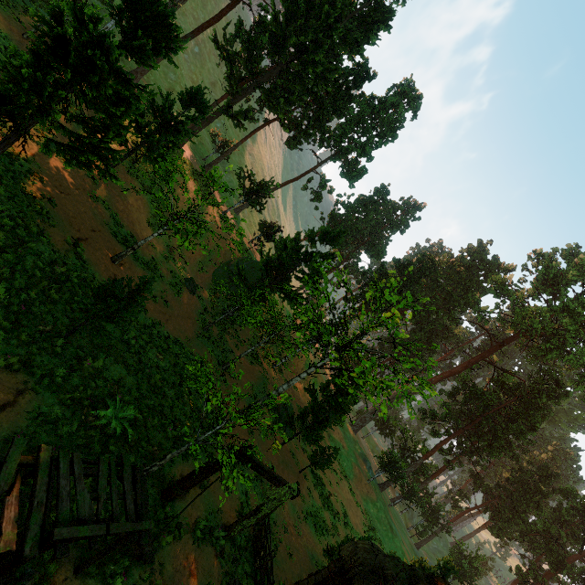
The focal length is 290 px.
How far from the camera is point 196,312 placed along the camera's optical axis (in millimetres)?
23031

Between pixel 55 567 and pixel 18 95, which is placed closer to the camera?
pixel 55 567

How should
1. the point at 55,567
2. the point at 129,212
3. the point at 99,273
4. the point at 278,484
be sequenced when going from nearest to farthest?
the point at 55,567
the point at 278,484
the point at 99,273
the point at 129,212

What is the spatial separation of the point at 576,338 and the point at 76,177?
185 ft

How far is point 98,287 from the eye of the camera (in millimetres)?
10531

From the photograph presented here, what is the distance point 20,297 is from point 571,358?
163 ft

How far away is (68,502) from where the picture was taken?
582 centimetres

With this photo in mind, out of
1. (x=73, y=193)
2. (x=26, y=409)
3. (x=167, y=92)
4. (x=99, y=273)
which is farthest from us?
(x=167, y=92)

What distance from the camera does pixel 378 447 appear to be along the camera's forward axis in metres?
62.1

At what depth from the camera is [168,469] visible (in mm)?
11078

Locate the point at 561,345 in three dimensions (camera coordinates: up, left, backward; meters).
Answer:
(-6.84, -35.03, -38.06)

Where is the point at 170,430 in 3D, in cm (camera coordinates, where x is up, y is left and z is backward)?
(-573, 505, -1211)

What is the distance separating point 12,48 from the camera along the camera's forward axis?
354 inches

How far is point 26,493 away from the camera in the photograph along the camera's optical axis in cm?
661

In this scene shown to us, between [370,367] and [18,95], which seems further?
[370,367]

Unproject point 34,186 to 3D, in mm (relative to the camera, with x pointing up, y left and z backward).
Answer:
(4554, 11042, -12508)

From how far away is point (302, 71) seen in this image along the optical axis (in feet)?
99.7

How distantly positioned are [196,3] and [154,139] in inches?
2210

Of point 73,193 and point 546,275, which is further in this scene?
point 546,275

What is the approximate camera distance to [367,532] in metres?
28.2

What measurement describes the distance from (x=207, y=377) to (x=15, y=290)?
21.2 feet

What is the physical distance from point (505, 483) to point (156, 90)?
9146 cm

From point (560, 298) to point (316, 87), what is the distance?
1642 inches
